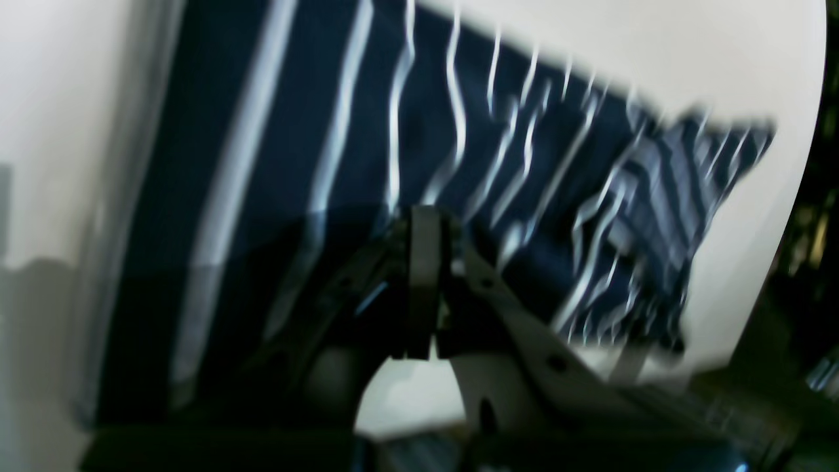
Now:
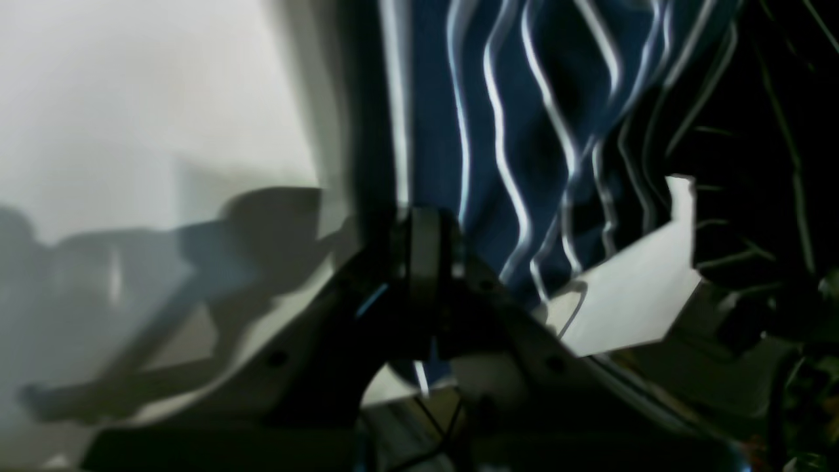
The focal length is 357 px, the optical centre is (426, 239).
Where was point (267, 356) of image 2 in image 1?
on the gripper
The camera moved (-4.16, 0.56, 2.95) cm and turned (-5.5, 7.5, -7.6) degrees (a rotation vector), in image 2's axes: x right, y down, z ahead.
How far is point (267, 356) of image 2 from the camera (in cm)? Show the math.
Match in image 1: it moves with the camera, so can't triangulate
Depth ≈ 6.4 cm
